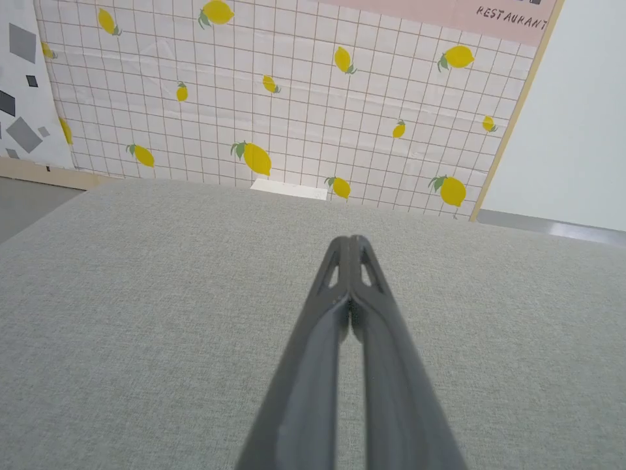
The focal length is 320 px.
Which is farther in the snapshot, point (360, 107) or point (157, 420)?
point (360, 107)

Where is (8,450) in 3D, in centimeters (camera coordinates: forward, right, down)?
(17.2, -16.2, 11.5)

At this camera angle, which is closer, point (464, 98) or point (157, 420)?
point (157, 420)

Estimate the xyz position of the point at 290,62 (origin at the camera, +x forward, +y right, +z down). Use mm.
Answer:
(781, -57, -430)

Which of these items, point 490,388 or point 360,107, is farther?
point 360,107

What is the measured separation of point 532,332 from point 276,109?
2.545 ft

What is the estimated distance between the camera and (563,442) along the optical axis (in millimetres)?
191

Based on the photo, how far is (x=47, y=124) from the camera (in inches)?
36.66

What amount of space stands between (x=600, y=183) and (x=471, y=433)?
1.27m

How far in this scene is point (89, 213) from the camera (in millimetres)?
375

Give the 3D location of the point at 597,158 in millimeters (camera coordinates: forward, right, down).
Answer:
(976, 958, -258)

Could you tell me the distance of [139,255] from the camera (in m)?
0.31

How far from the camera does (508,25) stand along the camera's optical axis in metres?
0.68

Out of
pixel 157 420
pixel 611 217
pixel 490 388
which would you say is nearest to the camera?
pixel 157 420

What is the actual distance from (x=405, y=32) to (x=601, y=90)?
67.7 cm

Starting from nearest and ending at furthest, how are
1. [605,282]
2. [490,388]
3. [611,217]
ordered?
[490,388]
[605,282]
[611,217]

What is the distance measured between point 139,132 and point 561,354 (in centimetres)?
104.6

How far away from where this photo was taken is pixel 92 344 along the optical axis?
0.23 metres

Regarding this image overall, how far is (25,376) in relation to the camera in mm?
205

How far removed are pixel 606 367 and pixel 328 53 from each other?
0.79 metres

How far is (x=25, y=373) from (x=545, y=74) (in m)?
1.22

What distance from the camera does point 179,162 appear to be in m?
0.96

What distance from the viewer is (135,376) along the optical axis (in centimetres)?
20.9
